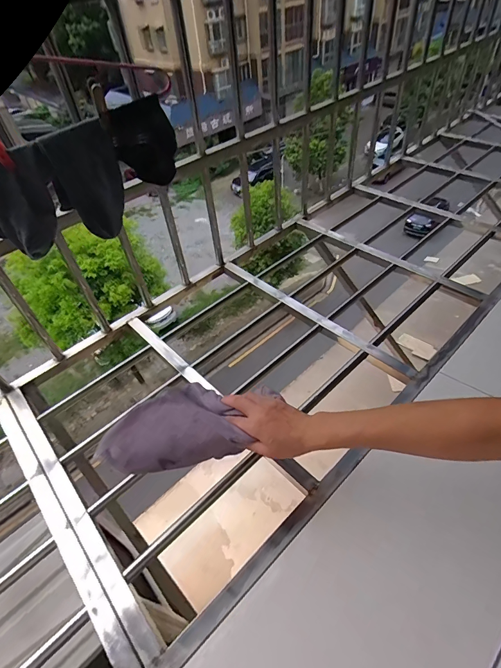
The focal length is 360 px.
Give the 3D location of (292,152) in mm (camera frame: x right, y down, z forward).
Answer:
(115, -496, 979)

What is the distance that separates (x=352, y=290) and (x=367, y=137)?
529 mm

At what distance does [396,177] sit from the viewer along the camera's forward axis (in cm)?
132.2

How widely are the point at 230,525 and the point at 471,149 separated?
1.753m

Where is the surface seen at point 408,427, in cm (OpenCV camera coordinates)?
(16.6, 9.8, 37.4)

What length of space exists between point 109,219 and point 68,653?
67.1cm

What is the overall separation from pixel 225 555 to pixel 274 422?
49.60 inches

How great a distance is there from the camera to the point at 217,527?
59.24 inches

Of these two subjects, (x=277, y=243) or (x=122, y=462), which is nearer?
(x=122, y=462)

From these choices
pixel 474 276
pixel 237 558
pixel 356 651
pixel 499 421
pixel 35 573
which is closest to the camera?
pixel 499 421

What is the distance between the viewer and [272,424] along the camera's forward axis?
450mm

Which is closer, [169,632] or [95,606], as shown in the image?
[95,606]

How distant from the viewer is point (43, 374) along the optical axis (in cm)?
74.3

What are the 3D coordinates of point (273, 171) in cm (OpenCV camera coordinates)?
(5.9, -41.7, 92.1)

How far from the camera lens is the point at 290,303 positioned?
2.660 ft

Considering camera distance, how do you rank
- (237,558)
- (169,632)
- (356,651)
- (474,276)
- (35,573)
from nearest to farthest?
(356,651), (35,573), (169,632), (237,558), (474,276)

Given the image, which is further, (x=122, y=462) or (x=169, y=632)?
(x=169, y=632)

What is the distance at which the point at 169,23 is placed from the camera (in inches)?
23.75

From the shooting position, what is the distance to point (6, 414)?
0.668m

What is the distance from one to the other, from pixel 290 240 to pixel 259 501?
113.7 cm

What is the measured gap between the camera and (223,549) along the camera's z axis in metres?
1.451

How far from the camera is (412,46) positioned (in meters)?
1.031

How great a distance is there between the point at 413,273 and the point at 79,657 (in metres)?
0.974
